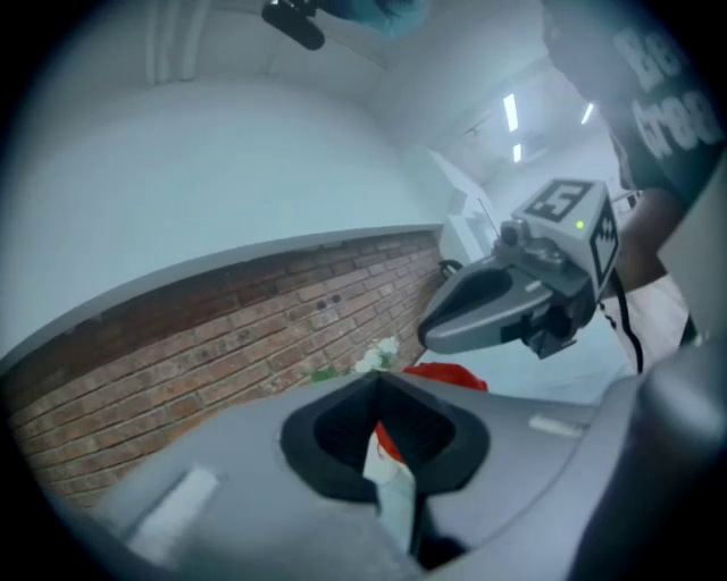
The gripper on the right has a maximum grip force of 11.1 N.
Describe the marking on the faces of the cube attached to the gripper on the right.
black and white square fiducial-style pattern
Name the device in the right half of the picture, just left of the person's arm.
a hand-held gripper
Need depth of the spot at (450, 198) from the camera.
120.7 centimeters
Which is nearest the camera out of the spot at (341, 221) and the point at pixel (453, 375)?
the point at pixel (453, 375)
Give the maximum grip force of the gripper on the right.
11.1 N
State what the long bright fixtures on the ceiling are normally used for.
lighting the room
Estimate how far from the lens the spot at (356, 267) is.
80.5 centimeters
